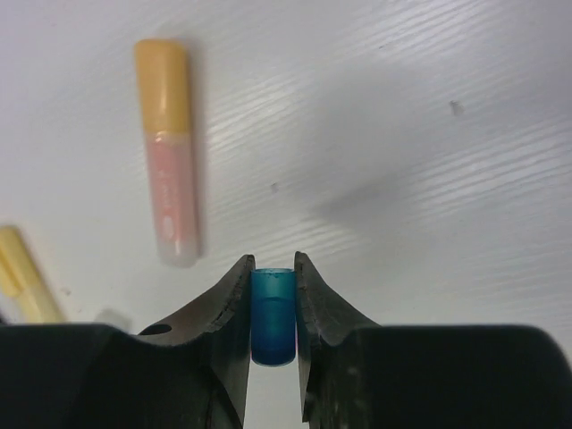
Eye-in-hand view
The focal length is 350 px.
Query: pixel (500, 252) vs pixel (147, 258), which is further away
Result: Pixel (147, 258)
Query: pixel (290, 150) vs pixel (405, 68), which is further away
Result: Pixel (290, 150)
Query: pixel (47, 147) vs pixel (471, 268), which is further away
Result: Pixel (47, 147)
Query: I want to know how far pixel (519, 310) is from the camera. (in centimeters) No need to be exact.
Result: 18 centimeters
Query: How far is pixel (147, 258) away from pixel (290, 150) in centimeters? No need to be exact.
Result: 11 centimeters
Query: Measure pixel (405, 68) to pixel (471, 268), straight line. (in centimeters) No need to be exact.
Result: 10 centimeters
